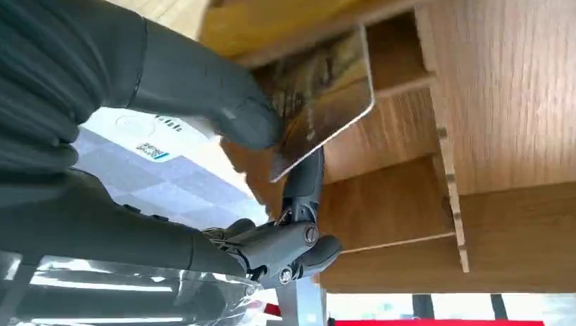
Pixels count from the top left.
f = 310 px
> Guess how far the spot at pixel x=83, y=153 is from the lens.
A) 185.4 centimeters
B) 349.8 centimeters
A
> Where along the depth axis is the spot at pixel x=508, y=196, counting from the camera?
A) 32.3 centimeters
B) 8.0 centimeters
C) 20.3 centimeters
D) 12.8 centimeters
C
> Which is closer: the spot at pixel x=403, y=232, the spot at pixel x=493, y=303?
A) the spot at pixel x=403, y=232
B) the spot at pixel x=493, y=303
A
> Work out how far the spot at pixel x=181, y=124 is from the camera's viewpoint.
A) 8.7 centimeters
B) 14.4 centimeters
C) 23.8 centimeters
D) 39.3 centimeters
C
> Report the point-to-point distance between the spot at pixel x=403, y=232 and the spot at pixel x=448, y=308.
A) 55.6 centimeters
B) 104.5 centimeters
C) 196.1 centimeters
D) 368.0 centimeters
D
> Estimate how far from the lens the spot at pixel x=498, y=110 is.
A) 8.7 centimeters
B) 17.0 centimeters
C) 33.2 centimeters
B
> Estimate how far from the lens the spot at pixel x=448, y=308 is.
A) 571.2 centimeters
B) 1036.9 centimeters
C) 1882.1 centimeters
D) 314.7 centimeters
D
